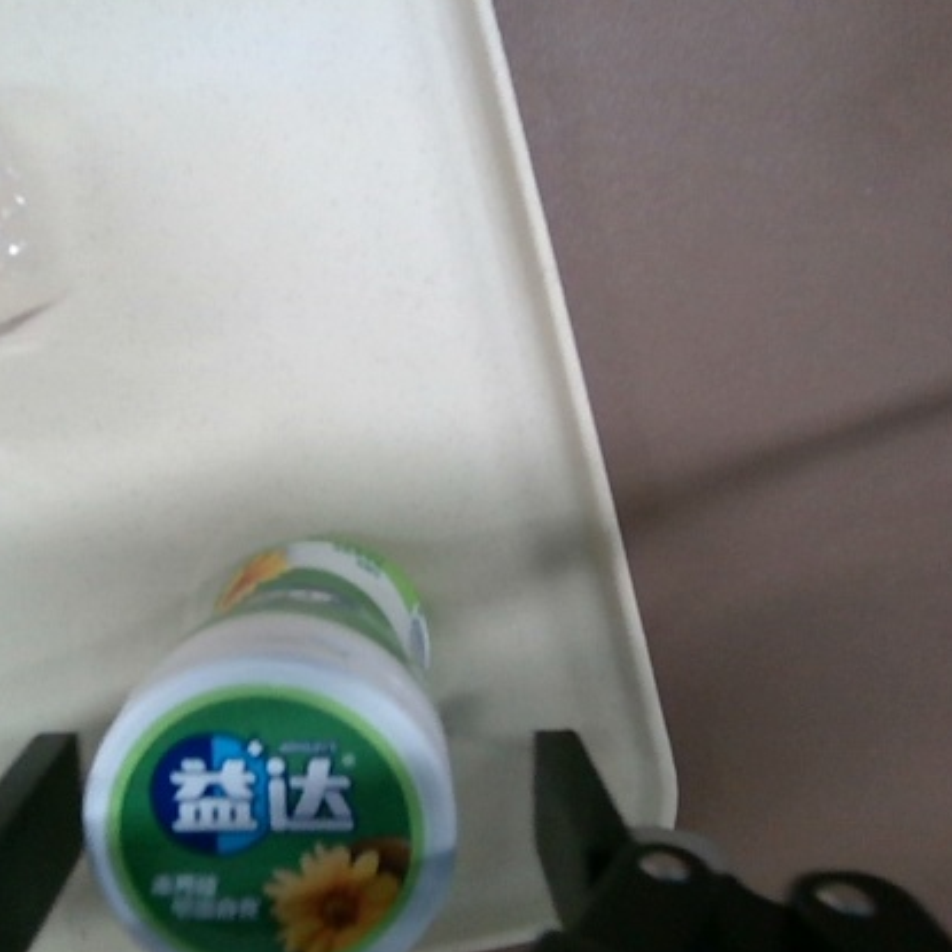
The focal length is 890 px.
Q1. How much more forward travel do the fingers need to be level with the tray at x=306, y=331? Use centimetres. Use a full sentence.
A1. To be level with the tray, the gripper must still advance 5.5 cm.

Q2. teleop check: sideways distance from claw to the tray? Use centimetres. Use a full sentence.
A2. Relative to the jaws, the side-to-side position of the tray is 0.5 cm to the left.

Q3. Up or down from the gripper's aim in the wrist cam: how far to the tray? Use centimetres. Use a full sentence.
A3. Measured in the wrist cam image, the tray's vertical distance from the end effector's aim line is 7.3 cm up.

